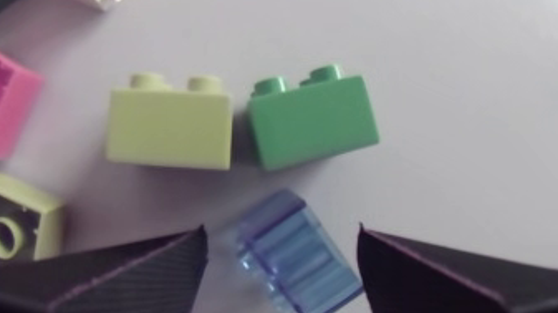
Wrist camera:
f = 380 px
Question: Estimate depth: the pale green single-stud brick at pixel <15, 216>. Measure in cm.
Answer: 9.5 cm

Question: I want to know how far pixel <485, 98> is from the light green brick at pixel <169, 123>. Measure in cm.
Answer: 12.1 cm

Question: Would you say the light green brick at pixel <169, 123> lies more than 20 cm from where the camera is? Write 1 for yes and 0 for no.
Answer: 0

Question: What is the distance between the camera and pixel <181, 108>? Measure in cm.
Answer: 9.0 cm

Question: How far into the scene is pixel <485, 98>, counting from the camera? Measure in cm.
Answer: 13.5 cm

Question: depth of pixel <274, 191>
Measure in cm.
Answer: 12.4 cm

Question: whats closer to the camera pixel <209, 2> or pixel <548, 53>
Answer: pixel <209, 2>

